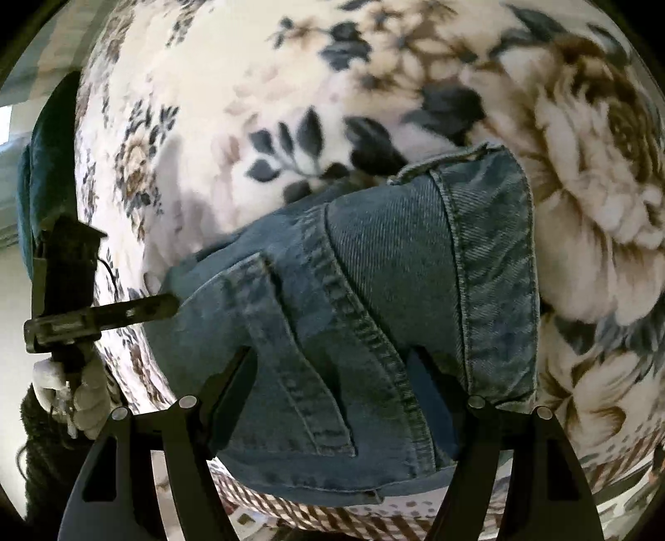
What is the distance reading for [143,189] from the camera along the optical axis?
8.73 inches

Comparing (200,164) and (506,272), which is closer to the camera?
(506,272)

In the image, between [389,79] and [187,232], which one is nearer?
[389,79]

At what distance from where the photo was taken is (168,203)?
200 millimetres

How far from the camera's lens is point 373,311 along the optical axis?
111 mm

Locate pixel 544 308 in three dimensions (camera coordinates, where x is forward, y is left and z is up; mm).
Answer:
(105, -115, -14)

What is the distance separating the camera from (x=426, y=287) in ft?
0.334

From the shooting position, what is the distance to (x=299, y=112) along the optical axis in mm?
133

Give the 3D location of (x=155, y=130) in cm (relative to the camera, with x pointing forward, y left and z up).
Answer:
(19.5, 19.6, 16.7)

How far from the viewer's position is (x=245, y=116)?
5.74 inches

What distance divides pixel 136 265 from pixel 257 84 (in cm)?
26.6

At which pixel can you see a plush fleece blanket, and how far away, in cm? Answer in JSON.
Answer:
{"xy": [291, 103], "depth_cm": 13.3}

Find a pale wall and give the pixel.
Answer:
(12, 299)

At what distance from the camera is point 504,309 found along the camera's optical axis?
0.309ft

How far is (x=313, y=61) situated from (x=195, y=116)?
11.5 centimetres

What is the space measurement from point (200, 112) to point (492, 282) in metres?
0.237

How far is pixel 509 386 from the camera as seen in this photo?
99 mm
